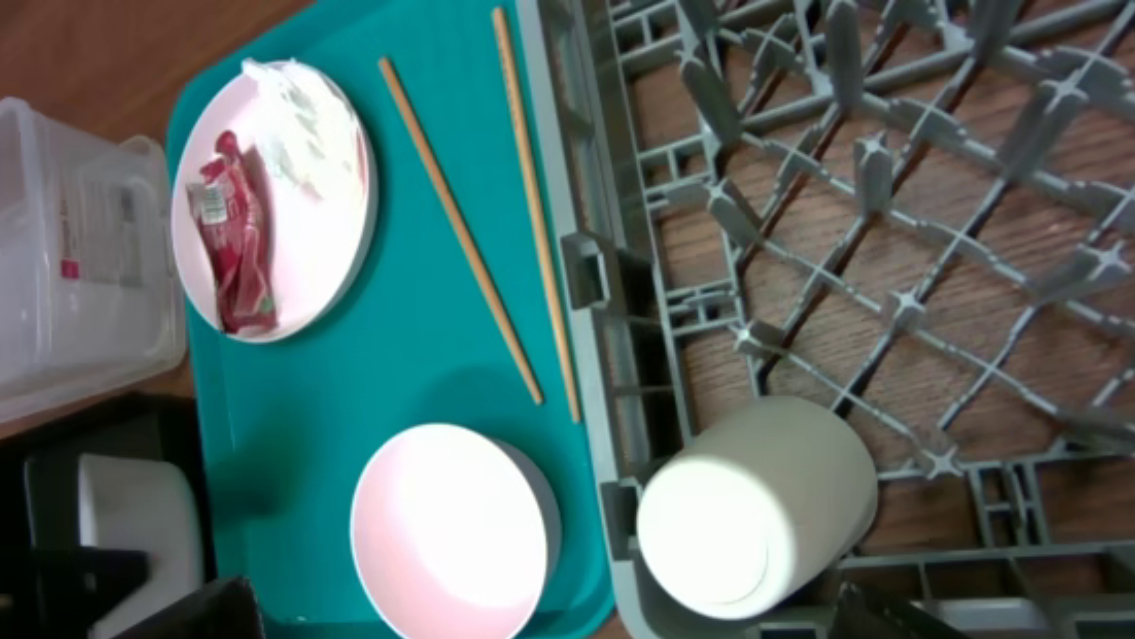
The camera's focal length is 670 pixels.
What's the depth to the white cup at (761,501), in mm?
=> 209 millimeters
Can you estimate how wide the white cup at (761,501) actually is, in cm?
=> 5.8 centimeters
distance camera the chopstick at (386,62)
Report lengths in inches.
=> 16.5 inches
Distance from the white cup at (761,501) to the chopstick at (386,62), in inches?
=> 14.1 inches
